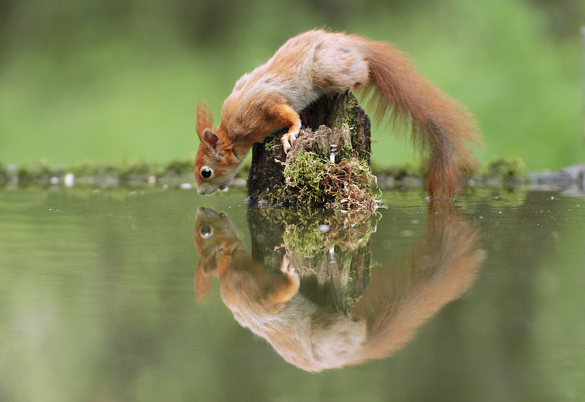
How far back from the lens is the mossy stump at column 317, row 159?
75.8cm

Could you tell me the width of the mossy stump at column 317, row 159?
9.6cm

